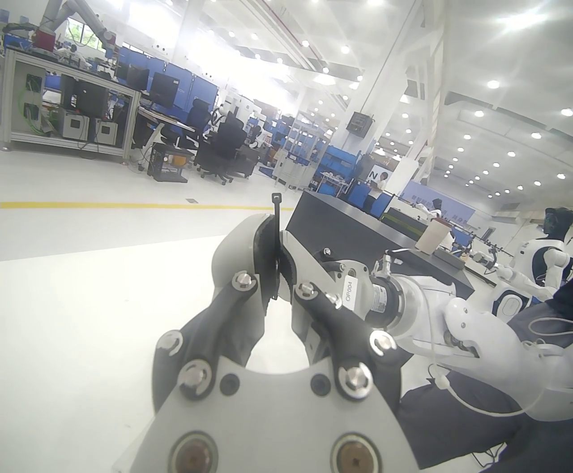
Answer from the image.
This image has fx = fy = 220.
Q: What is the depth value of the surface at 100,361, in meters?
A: 0.317 meters from the camera.
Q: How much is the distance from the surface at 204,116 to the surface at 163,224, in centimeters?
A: Straight line: 275.3 centimeters.
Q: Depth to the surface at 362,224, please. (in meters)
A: Roughly 0.883 meters from the viewpoint.
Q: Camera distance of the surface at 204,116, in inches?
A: That's 150.3 inches.
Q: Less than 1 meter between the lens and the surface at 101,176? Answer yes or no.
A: No
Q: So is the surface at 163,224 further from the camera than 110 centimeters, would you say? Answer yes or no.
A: Yes
